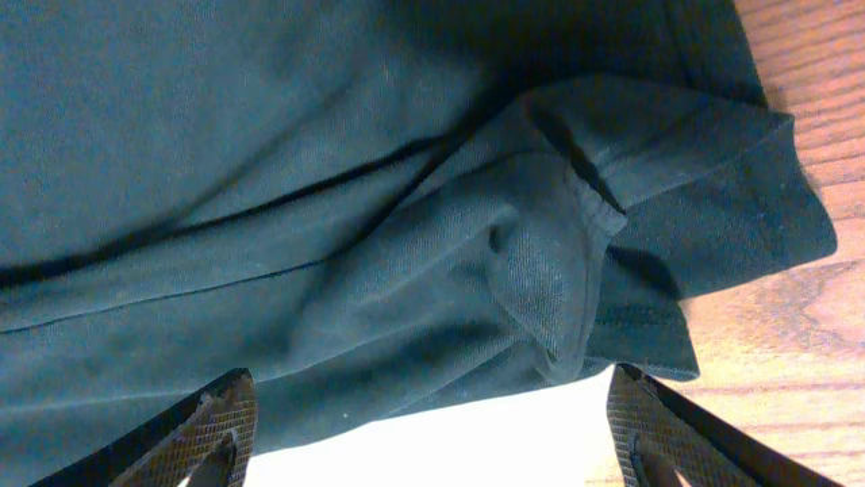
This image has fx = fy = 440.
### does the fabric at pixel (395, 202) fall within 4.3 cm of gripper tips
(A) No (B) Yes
A

